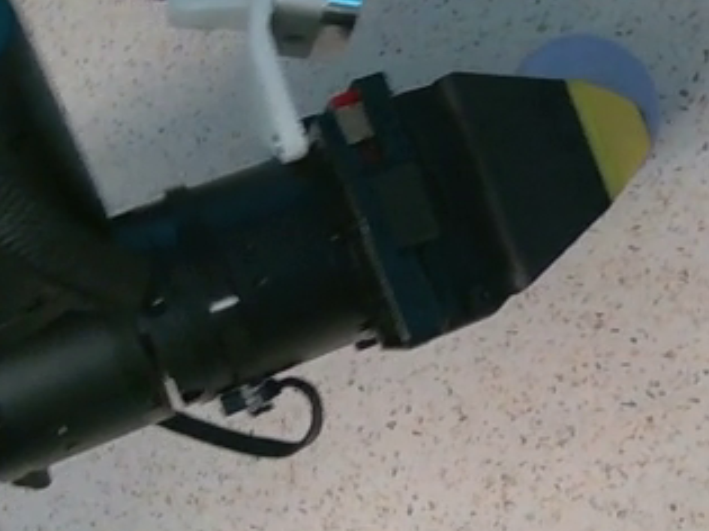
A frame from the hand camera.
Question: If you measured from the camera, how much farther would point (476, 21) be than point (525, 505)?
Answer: Just about 0.050 meters.

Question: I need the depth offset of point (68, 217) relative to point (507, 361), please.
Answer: Looks like -0.155 meters.

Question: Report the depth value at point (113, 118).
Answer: Its depth is about 0.482 meters.

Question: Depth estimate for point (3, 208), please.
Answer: 0.165 meters from the camera.

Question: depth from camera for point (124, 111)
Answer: Roughly 0.477 meters.

